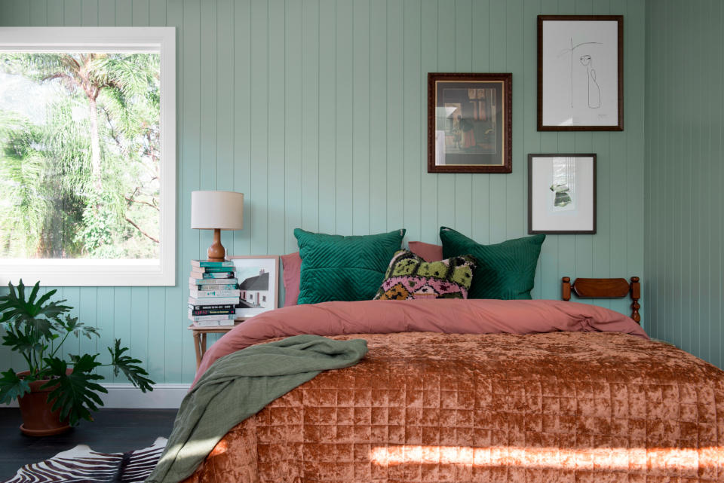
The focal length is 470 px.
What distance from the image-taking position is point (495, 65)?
10.4ft

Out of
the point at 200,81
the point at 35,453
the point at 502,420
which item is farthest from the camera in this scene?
the point at 200,81

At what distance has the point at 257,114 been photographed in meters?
3.16

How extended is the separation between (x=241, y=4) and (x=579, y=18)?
2.25m

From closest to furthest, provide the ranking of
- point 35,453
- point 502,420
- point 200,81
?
point 502,420 → point 35,453 → point 200,81

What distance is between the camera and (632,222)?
10.5 feet

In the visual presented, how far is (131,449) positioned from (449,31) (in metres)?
3.10

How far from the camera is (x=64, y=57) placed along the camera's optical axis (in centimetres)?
323

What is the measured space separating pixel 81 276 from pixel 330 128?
75.0 inches

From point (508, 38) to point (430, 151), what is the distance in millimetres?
927

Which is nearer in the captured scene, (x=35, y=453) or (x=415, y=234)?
(x=35, y=453)

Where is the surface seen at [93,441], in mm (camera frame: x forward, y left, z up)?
(2494, 1413, -1054)

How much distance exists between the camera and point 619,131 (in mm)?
3189

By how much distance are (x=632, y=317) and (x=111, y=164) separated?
3.67 metres

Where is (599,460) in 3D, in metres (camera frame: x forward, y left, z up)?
(1.33, -0.67, -0.62)

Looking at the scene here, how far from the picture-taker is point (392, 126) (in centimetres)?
317

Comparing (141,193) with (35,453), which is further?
(141,193)

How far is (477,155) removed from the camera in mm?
3166

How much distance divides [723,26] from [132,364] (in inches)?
156

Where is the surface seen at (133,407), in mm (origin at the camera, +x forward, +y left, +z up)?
(3084, 1482, -1078)

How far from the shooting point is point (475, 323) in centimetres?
203

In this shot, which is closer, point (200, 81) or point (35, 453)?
point (35, 453)

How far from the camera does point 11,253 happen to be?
324 cm
